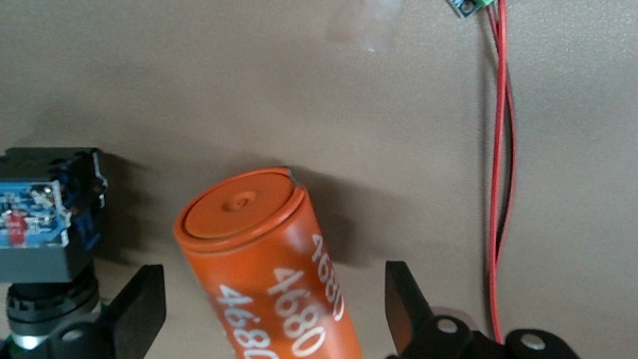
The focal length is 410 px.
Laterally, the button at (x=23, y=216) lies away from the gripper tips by 80 millimeters left.
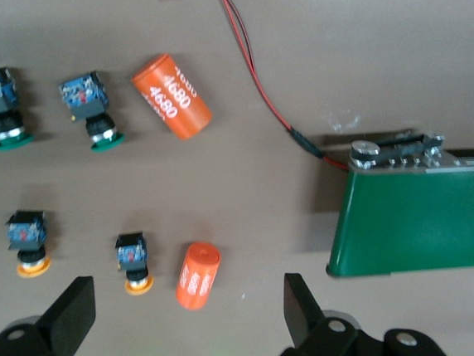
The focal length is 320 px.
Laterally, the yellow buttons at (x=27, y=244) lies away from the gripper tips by 212 millimeters left.
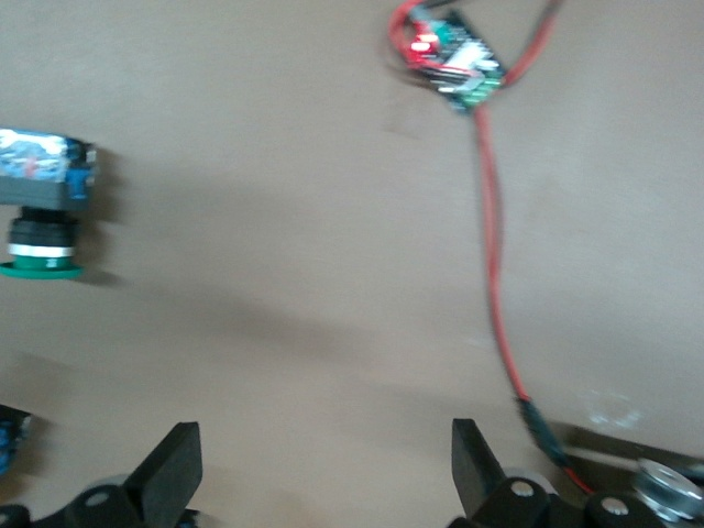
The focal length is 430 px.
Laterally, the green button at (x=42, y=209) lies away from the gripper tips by 159 millimeters left.
